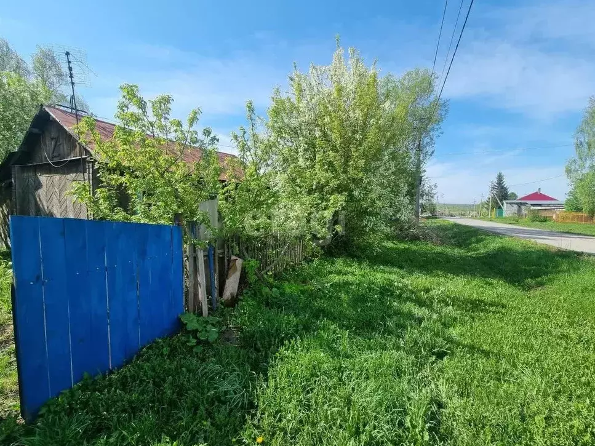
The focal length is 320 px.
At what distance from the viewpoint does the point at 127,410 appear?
2346 millimetres

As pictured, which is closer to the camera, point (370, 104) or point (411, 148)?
point (370, 104)

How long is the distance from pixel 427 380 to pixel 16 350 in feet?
10.5

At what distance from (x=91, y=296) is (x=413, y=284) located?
5651 mm

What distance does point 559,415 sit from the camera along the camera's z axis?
245 centimetres

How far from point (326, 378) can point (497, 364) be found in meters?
1.84

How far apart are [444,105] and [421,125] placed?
10.5ft

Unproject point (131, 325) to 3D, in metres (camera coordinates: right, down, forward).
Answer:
(-1.66, 1.03, 3.17)

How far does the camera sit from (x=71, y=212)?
386 inches

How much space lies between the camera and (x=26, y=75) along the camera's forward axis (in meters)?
20.5

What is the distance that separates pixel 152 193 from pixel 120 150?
2.76 feet

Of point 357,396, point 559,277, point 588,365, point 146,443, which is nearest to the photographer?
point 146,443

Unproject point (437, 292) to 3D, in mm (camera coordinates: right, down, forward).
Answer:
(2585, 1285, 5919)

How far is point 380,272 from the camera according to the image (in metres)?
7.72

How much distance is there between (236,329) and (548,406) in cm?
316

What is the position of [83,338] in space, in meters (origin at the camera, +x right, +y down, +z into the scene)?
(-1.77, 0.95, 2.62)

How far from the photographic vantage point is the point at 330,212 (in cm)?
785

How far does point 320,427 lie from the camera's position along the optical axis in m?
2.25

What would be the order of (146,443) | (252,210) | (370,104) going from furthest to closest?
(370,104), (252,210), (146,443)

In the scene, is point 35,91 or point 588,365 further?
point 35,91

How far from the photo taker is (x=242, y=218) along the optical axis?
5459mm

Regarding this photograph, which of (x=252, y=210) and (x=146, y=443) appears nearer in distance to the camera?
(x=146, y=443)

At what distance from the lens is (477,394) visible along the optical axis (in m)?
2.69
